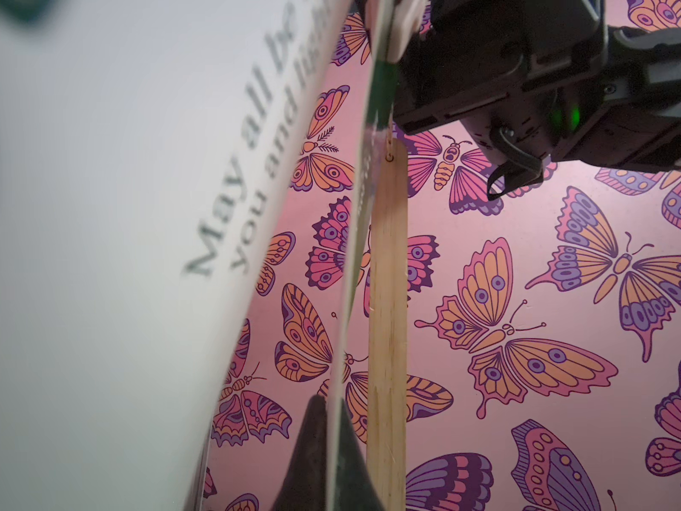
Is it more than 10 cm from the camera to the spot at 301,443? No
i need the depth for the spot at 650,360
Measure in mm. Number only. 417
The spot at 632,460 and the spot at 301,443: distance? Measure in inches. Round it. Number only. 22
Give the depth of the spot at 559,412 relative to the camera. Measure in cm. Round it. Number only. 43
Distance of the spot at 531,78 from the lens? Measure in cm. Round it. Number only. 14
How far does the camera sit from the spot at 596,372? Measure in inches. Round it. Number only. 17
